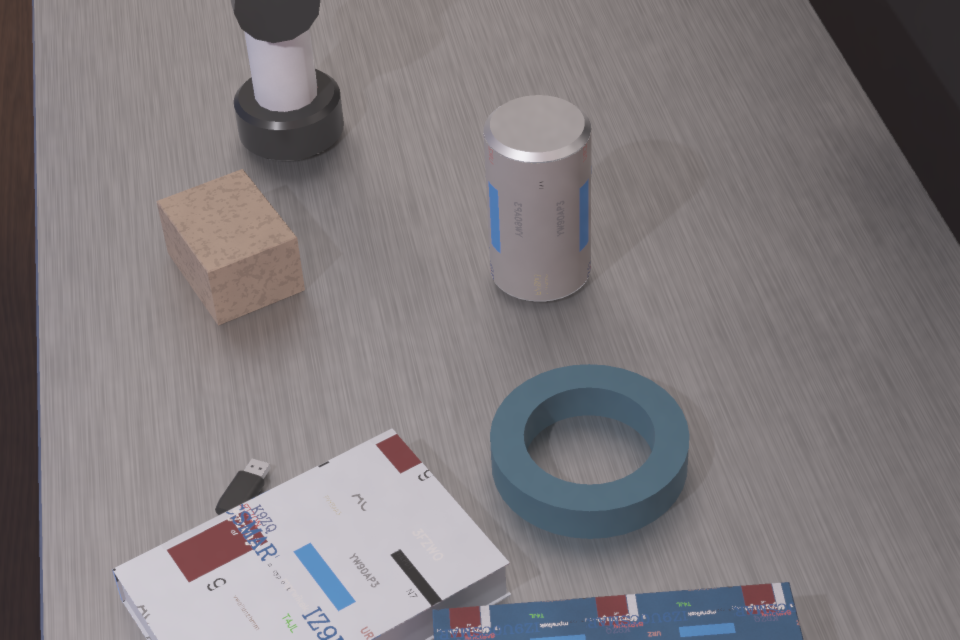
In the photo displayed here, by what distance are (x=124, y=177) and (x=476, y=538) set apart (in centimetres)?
44.2

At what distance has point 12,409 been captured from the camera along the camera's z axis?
6.407 feet

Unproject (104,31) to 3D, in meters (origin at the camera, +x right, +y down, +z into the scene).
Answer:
(-0.297, -0.228, 1.365)

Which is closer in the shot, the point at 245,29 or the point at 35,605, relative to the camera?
the point at 245,29

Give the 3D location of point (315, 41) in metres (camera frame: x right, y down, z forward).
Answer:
(-0.128, -0.217, 1.342)

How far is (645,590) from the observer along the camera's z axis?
3.097 feet

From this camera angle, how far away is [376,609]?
90.7 centimetres

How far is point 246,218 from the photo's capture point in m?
1.116

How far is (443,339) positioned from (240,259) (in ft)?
0.452

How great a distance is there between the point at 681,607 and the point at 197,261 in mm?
394

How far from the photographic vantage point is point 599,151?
122.7 cm

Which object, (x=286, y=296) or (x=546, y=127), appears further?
(x=286, y=296)

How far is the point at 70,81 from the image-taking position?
1.317m

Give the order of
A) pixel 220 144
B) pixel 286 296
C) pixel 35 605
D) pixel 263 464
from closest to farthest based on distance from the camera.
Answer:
pixel 263 464
pixel 286 296
pixel 220 144
pixel 35 605

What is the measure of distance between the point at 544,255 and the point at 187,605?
32.2 cm

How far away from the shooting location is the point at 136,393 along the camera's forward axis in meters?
1.070

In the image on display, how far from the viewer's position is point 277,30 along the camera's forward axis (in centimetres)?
116.1
